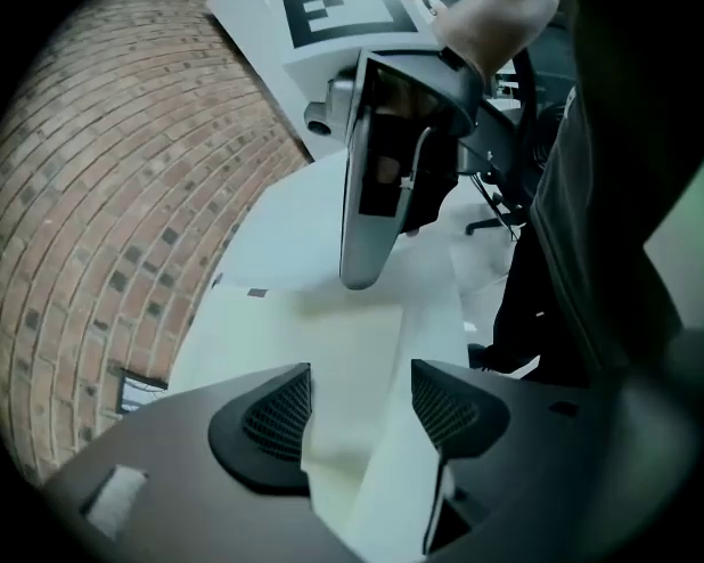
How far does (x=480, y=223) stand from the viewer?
2.813ft

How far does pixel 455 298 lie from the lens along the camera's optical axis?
0.150m

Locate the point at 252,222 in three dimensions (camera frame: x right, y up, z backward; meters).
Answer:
(-0.325, 0.189, -0.503)

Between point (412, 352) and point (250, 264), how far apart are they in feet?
1.224

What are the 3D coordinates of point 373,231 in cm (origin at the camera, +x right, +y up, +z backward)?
(1.3, 3.1, -10.3)

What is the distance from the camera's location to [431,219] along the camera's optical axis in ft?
0.452

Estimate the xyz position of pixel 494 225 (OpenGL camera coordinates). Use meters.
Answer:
(0.851, 0.337, -0.813)

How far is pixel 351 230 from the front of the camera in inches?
4.03

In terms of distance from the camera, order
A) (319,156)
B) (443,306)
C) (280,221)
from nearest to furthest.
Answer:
(443,306), (280,221), (319,156)

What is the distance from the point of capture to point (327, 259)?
10.05 inches

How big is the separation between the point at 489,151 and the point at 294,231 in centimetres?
33.8

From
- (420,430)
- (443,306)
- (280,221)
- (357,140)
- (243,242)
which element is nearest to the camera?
(357,140)

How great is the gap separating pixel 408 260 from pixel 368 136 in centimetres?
14.5

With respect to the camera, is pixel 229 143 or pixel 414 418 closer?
pixel 414 418

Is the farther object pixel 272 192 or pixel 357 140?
pixel 272 192

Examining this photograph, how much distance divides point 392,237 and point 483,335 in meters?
0.879

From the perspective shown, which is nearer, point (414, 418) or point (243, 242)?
point (414, 418)

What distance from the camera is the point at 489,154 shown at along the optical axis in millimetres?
86

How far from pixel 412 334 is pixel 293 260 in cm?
22.9

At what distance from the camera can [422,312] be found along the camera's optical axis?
16.0 cm

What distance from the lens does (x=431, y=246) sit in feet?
0.623

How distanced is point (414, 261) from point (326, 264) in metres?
0.124

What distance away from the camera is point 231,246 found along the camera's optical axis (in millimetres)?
487
